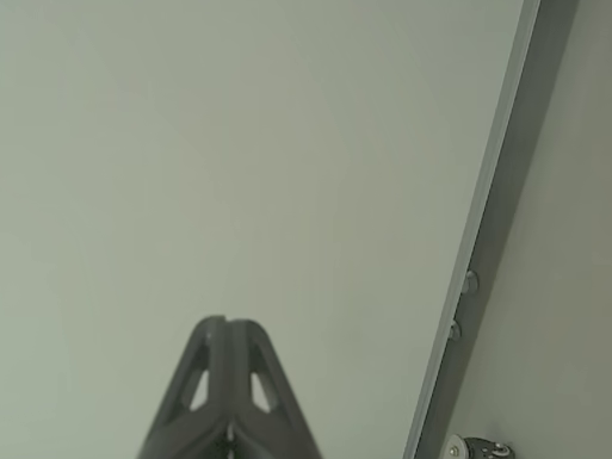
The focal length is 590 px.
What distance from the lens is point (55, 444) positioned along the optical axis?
75.5cm

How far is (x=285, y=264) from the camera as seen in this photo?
780 millimetres

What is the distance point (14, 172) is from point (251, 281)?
320 mm

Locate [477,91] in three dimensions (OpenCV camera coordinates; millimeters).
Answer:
(197, -157, 754)

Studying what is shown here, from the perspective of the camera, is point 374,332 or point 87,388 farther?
point 374,332

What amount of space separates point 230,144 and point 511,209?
392 mm

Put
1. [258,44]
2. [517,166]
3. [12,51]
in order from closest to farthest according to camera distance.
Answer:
[12,51], [258,44], [517,166]

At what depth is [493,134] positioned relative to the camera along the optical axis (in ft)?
2.544

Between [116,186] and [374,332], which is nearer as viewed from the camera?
[116,186]

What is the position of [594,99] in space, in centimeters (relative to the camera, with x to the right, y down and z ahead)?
(33.4, -14.7, 77.1)

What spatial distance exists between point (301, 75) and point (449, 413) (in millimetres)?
629

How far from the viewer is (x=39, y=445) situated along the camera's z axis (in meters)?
0.748

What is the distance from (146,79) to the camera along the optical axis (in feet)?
2.077

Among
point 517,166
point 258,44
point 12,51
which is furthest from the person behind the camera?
point 517,166

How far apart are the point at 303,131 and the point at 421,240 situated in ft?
0.735

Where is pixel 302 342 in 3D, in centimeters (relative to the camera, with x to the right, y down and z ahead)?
(-0.4, 16.2, 83.3)

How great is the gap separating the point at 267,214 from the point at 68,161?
0.815 ft

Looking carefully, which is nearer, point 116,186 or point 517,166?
point 116,186

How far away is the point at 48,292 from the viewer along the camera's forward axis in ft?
2.205

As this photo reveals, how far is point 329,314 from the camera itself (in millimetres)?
828

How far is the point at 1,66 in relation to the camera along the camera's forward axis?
0.576m

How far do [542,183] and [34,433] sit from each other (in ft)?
2.523

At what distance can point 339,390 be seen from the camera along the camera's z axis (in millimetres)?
888
